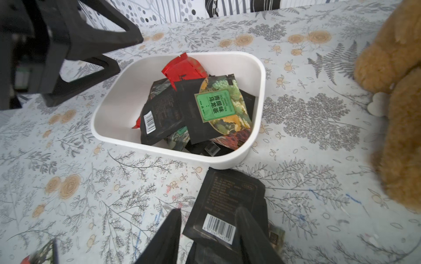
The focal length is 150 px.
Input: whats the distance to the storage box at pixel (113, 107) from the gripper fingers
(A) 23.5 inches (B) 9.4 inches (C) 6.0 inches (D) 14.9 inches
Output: (B) 9.4 inches
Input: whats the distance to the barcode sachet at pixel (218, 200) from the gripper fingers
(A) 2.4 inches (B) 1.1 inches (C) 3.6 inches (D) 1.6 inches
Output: (C) 3.6 inches
